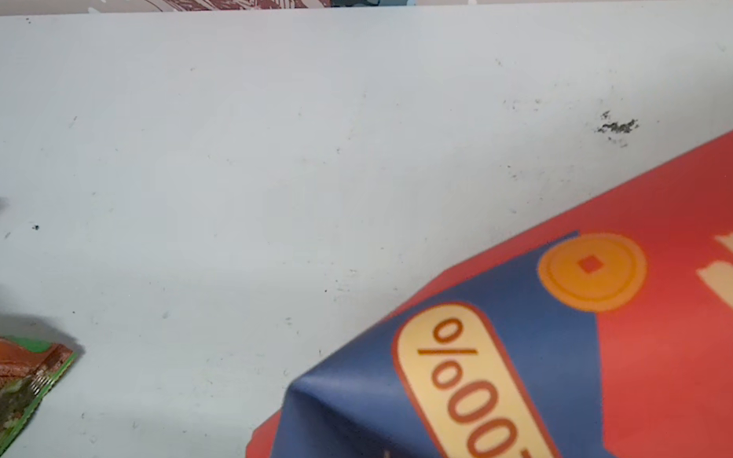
Checking the spot at pixel (137, 226) against the spot at pixel (109, 97), the farther from the camera turns out to be the spot at pixel (109, 97).
Between the spot at pixel (602, 52) and the spot at pixel (205, 105), the one more in the foreground is the spot at pixel (602, 52).
Measured from the camera, the spot at pixel (637, 457) is 8 centimeters away.
The camera sees the spot at pixel (477, 22) at a depth of 47 centimeters.
The spot at pixel (163, 397) lies at roughly 35 centimeters from the camera.
The distance separating the spot at pixel (163, 397) and the spot at pixel (109, 97) is roughly 30 centimeters.
In the real scene, the spot at pixel (477, 22) and the spot at pixel (637, 457) are separated by 45 centimeters, point to point.
